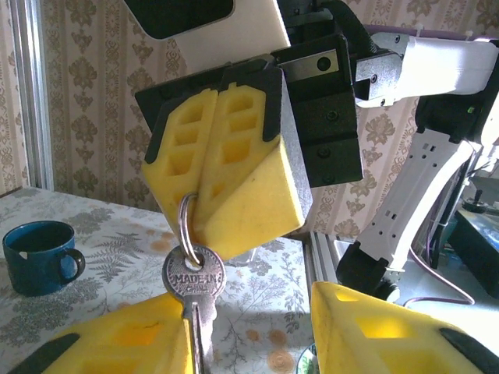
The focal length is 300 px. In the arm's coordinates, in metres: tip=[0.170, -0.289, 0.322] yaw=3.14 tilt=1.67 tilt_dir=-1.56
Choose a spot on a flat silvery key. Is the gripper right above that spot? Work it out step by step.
Flat silvery key: at (193, 276)
Where the gripper would land: below the image
Offset right in the image ≈ -0.020 m
Offset up in the image ≈ -0.008 m, after correcting for the viewing angle (in raw pixels, the point is above the landing spot)
Image right, in the arm's axes = (cos(yaw), sin(yaw)) = (cos(3.14), sin(3.14)) = (-1.000, 0.002)
Image up, in the arm's axes = (-sin(yaw), cos(yaw)) = (-0.002, -1.000)
Move = offset right × image right + offset up × image up = -0.020 × (-1.000, 0.002) + (-0.008) × (-0.002, -1.000) = (0.020, 0.008) m
New position = tip + move = (0.170, -0.289) + (0.020, 0.008) = (0.190, -0.281) m
Distance to move = √(0.020² + 0.008²) = 0.022 m
Lined up (within 0.02 m)? 0.022 ≥ 0.02, so no
